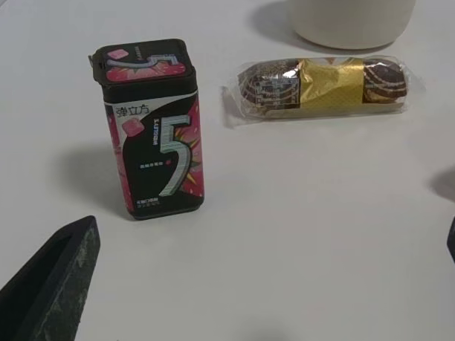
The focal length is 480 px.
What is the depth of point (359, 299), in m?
0.22
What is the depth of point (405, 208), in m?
0.26
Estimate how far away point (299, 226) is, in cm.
25.2
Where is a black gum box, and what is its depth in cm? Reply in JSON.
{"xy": [144, 71], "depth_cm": 20.6}
